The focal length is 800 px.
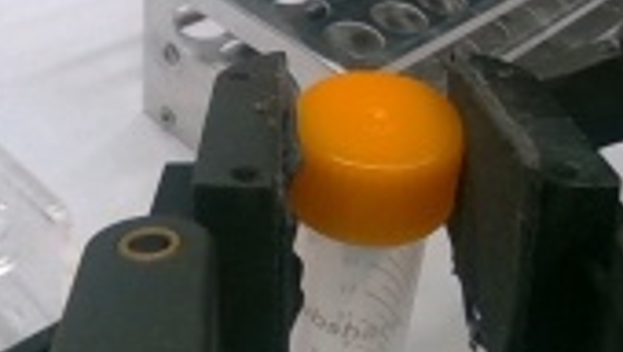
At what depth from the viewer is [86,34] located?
367 mm

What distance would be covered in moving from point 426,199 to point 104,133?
0.829ft

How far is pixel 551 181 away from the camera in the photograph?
0.064 m

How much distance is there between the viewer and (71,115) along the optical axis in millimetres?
322

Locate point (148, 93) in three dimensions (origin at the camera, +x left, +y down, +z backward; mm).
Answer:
(66, -34, -319)

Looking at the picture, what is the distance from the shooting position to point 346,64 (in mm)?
244

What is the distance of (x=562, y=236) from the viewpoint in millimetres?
66

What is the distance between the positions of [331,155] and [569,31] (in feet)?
1.020

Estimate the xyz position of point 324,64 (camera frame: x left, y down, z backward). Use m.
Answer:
(-0.004, -0.035, -0.244)

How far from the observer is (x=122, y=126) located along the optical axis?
12.66 inches

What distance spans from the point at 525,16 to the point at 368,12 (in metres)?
0.080

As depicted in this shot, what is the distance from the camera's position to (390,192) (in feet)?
0.263

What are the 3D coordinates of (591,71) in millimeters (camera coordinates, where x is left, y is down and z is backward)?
(-62, -23, -176)

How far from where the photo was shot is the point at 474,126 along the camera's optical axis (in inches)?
3.22

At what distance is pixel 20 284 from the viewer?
18.4cm
